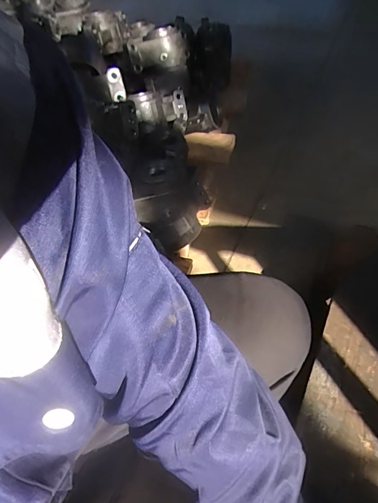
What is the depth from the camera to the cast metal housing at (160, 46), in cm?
107.4
